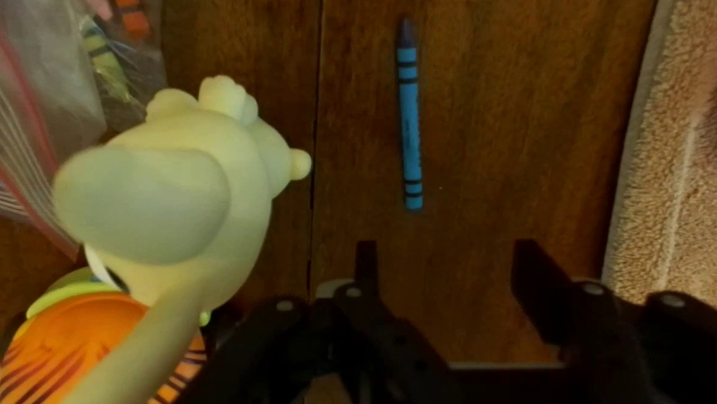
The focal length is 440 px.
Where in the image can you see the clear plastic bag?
[44,77]

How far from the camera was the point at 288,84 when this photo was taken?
0.190 m

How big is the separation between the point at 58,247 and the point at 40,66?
8.4cm

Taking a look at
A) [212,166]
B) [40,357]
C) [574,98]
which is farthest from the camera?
[574,98]

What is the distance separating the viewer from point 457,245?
9.06 inches

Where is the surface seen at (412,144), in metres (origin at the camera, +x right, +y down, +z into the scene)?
(0.025, -0.026, 0.203)

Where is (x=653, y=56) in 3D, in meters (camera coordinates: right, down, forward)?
(0.131, -0.064, 0.194)

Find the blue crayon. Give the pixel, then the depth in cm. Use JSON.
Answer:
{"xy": [410, 120], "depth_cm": 19.8}

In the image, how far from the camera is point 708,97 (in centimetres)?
20.4

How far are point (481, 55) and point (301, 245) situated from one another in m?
0.121

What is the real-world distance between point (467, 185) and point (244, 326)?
5.54 inches

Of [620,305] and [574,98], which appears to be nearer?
[620,305]

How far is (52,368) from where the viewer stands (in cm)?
17.8

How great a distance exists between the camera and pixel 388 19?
0.183 meters

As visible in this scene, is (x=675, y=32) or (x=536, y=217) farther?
(x=536, y=217)

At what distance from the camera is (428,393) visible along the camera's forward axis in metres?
0.077

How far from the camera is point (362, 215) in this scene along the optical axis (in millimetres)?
219

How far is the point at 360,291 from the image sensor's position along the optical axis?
12.5 centimetres

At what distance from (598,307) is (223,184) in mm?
101
